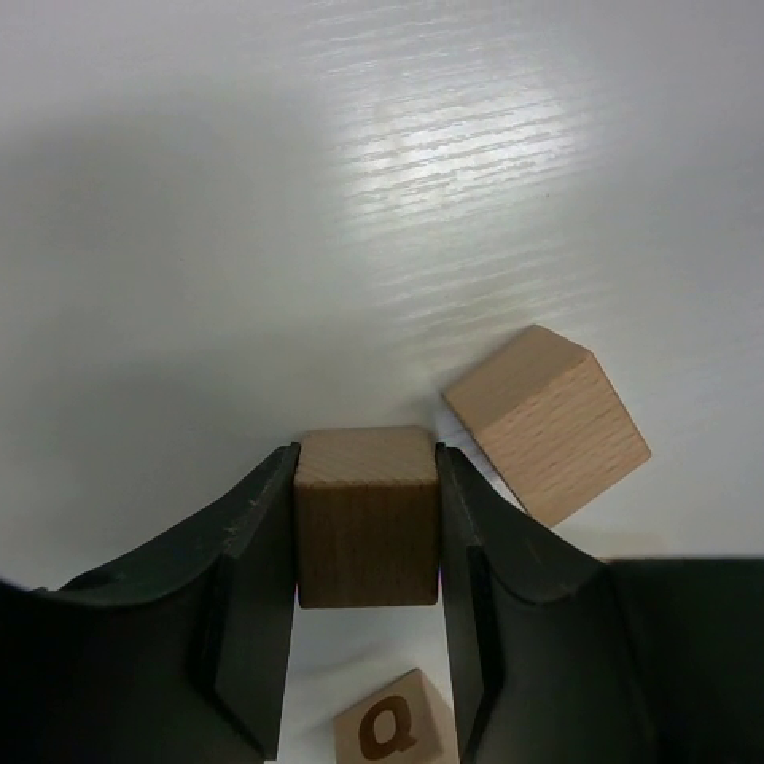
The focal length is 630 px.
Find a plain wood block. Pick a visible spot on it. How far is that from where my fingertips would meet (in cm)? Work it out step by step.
Where the fingertips would meet: pixel (367, 460), depth ~ 14.9 cm
Plain wood block: pixel (366, 518), depth ~ 12.3 cm
Ahead = object depth - fingertip depth = 12.3 - 14.9 = -2.6 cm
Right of the fingertips ~ 0.1 cm
Down from the fingertips ~ 0.8 cm
Straight-line distance = sqrt(ahead**2 + right**2 + down**2) = sqrt((-2.6)**2 + 0.1**2 + 0.8**2) = 2.7 cm
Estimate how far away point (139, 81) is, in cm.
12.2
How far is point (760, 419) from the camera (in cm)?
16.8
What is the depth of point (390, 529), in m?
0.124
